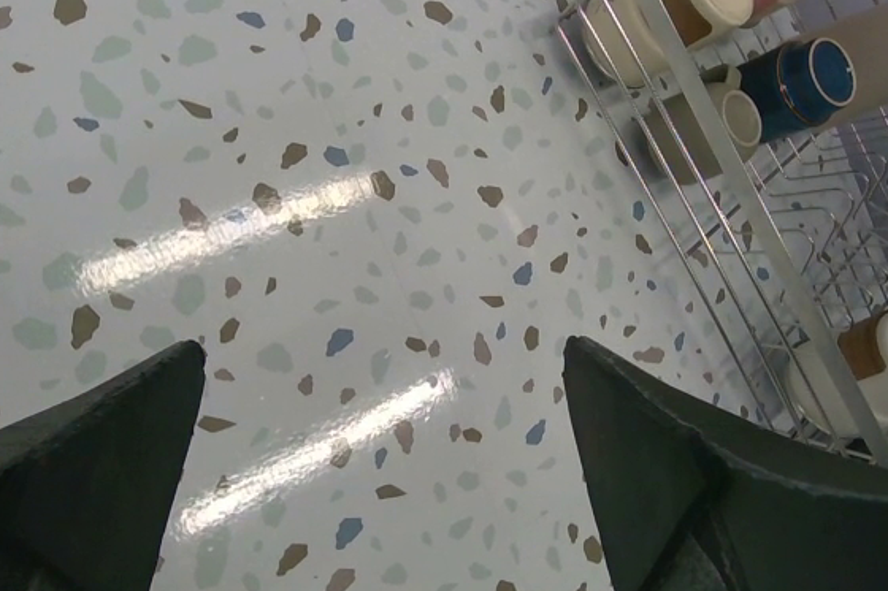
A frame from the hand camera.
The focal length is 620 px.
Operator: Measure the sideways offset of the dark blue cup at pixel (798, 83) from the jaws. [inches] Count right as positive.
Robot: 10.6
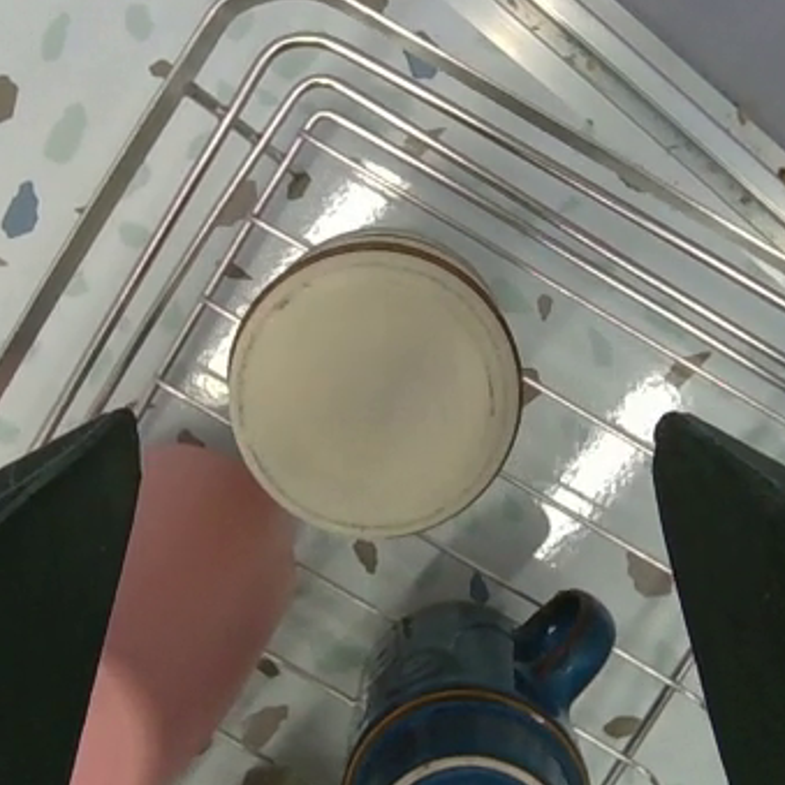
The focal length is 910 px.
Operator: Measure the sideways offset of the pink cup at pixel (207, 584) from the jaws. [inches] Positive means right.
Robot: -1.8
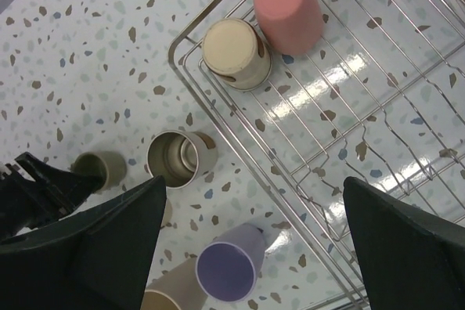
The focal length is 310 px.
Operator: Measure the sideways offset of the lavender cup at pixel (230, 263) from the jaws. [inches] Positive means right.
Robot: -1.4
